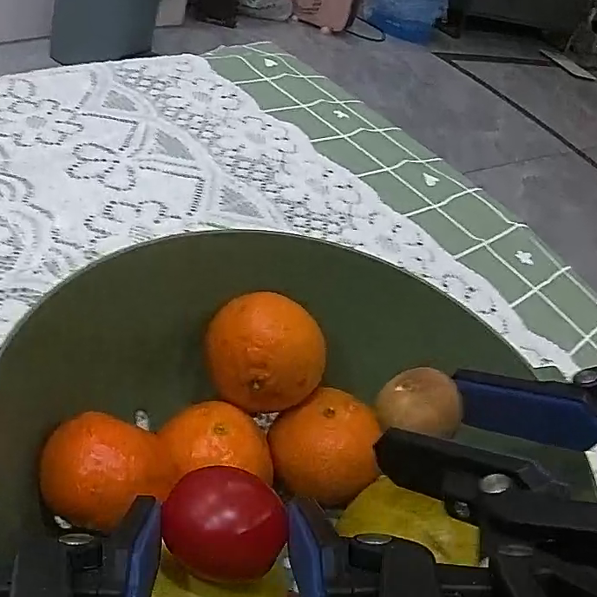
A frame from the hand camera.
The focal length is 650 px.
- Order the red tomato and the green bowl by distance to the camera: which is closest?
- the red tomato
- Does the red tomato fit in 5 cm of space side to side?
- yep
